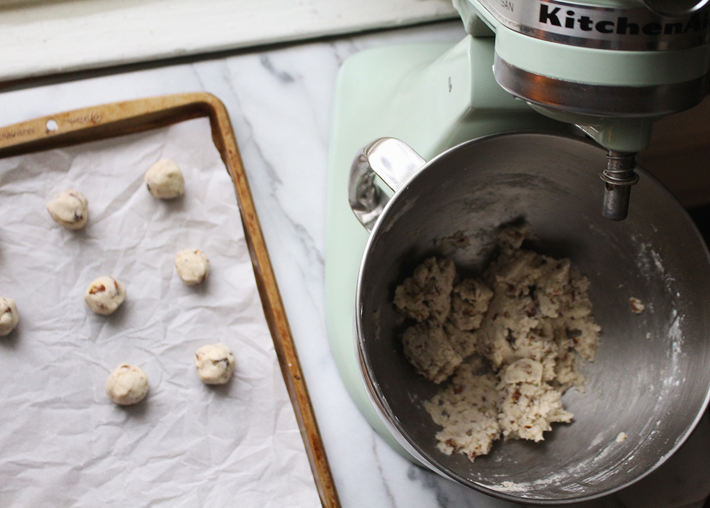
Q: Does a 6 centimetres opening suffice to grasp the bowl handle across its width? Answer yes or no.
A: yes
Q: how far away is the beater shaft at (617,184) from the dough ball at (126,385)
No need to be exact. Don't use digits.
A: thirty-nine centimetres
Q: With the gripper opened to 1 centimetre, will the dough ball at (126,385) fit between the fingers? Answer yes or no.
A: no
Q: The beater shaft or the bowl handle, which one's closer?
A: the beater shaft
